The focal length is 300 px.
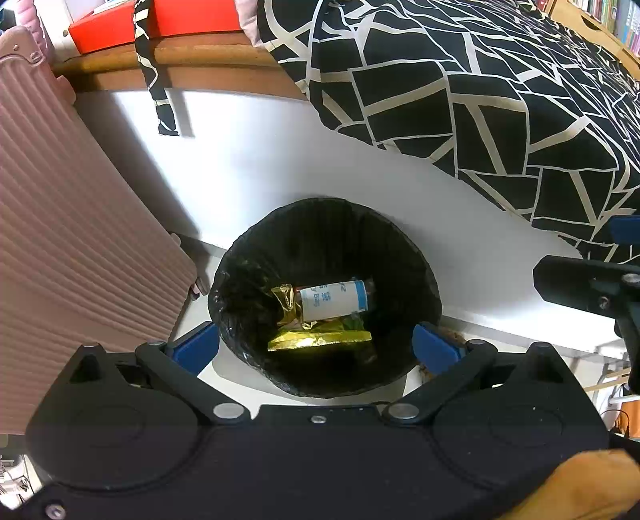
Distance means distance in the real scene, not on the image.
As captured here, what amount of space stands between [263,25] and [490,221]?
0.344m

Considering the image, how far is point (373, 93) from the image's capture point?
0.211 metres

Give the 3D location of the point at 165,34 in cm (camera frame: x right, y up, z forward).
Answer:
(-15.8, 22.5, 21.7)

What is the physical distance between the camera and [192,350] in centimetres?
10.8

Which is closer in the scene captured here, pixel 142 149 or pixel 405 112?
pixel 405 112

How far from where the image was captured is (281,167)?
40.7 centimetres

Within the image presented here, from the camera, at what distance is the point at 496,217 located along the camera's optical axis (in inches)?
13.11

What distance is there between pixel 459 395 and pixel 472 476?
2.9cm

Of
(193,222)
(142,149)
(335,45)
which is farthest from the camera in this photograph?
(193,222)

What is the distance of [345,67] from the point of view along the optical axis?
19.5 centimetres

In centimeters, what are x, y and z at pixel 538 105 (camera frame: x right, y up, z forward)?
(18.1, 12.1, 17.3)

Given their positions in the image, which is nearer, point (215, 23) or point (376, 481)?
point (376, 481)

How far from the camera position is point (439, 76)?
0.181 meters

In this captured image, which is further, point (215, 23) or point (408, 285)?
point (408, 285)

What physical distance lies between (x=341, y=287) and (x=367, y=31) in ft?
1.340

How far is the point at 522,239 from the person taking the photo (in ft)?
1.117

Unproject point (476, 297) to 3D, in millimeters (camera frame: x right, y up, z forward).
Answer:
(325, -92, 546)

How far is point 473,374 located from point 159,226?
579 millimetres

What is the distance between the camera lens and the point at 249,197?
0.510 metres

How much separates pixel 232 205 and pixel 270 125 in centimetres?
26.1

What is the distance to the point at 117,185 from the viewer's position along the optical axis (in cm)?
37.9

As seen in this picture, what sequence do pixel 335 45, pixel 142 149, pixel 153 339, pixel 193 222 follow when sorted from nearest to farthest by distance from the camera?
pixel 335 45 → pixel 142 149 → pixel 153 339 → pixel 193 222

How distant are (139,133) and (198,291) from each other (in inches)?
17.60
